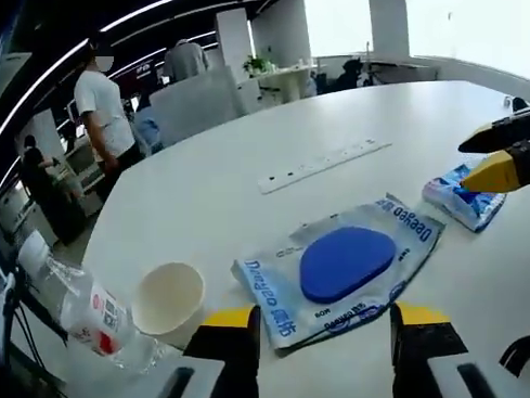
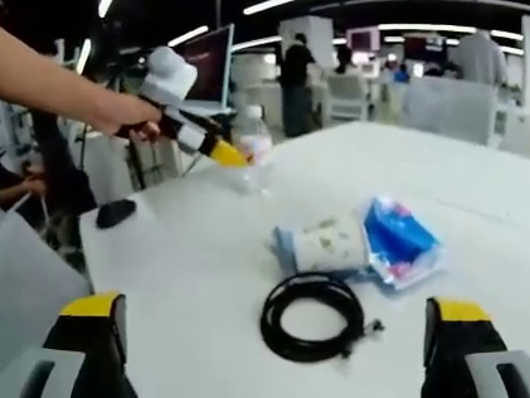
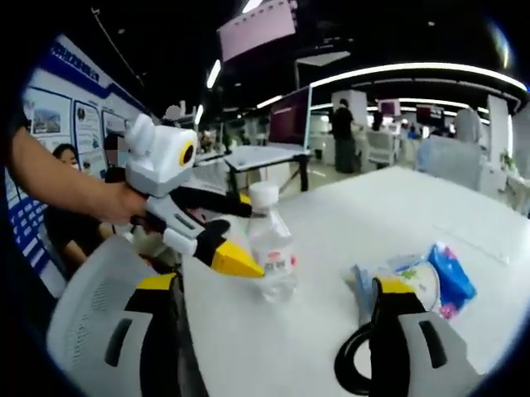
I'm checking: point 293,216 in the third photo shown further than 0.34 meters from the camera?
Yes
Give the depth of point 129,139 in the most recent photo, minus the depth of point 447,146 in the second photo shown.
-0.641 meters
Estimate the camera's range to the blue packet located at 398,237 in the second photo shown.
Approx. 0.310 meters
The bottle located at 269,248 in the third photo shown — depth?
Approx. 0.186 meters
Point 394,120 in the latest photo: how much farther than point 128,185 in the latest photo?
Approx. 2.357 meters
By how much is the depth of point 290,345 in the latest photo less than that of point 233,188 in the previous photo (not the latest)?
0.425 meters
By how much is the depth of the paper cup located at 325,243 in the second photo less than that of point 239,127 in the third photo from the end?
0.480 meters
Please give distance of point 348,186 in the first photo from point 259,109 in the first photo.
Approx. 2.830 meters
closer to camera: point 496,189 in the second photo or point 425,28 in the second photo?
Point 496,189 in the second photo
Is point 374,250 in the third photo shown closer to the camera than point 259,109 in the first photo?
Yes
